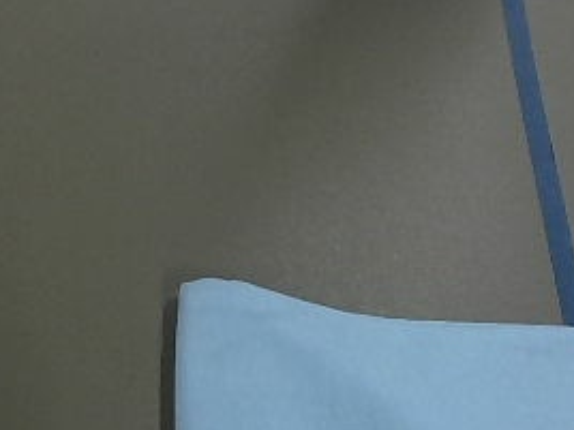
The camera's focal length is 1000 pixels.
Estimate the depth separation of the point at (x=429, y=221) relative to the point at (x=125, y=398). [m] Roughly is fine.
0.06 meters
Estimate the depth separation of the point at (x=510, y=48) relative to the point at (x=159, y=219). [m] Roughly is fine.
0.08 meters
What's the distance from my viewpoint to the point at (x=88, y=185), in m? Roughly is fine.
0.32 meters
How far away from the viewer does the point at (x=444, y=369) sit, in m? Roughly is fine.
0.33 meters
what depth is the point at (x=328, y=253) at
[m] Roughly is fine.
0.33 meters
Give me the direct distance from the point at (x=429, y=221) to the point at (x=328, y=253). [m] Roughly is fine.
0.04 meters
